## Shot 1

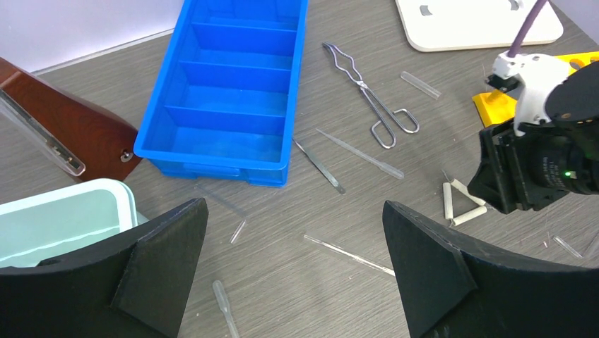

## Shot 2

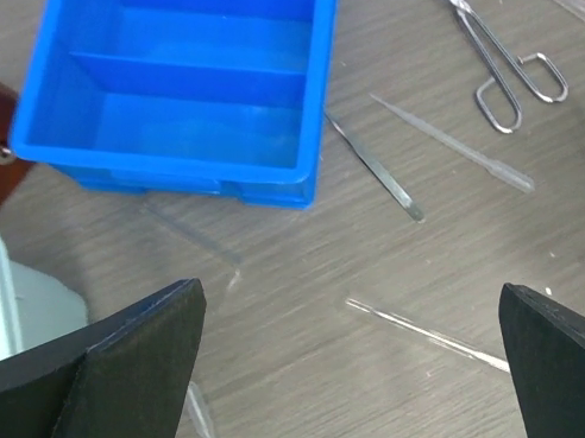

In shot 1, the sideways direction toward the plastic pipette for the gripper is right.
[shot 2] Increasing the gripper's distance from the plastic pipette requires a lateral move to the left.
